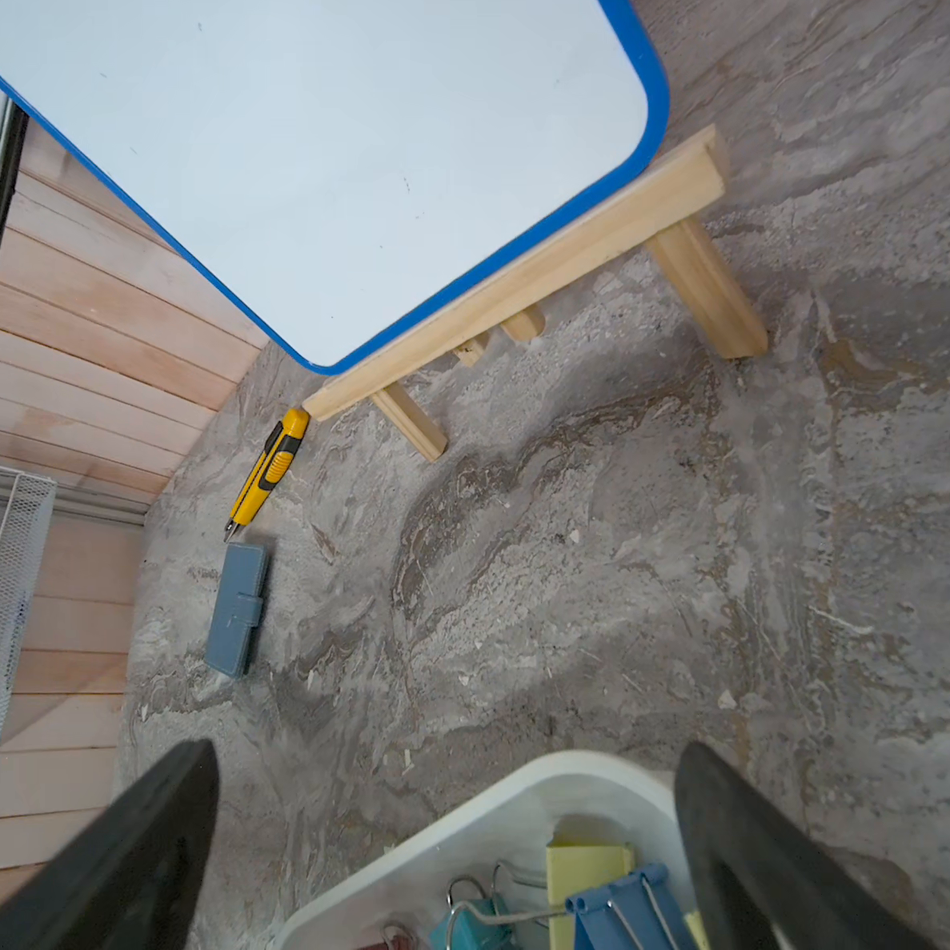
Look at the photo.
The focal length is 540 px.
Input: In your own frame, how far and which ways do you need to move to touch the blue clip at (627, 911)?
Output: 5.7 centimetres to the right; 10.6 centimetres down; 3.0 centimetres forward
Input: Test item: indicate whether the whiteboard at (350, 144) is located left or right of the gripper.
Output: left
Input: Is the whiteboard at (350, 144) higher or lower than the gripper's aim point in the wrist camera, and by what distance?
Output: 9.8 centimetres up
